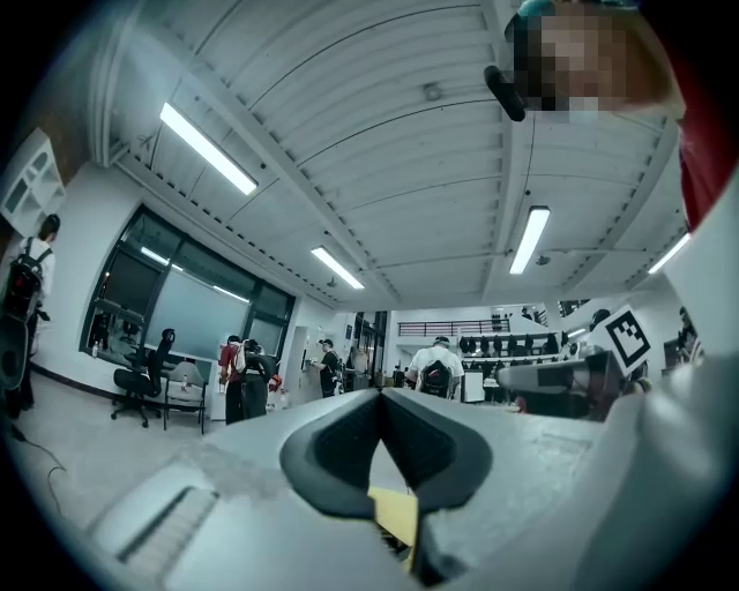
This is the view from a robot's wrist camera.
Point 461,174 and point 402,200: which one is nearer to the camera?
point 461,174
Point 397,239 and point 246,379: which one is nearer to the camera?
point 246,379
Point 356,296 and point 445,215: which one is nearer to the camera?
point 445,215
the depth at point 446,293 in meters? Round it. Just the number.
3.7
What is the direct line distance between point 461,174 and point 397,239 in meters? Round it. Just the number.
1.2
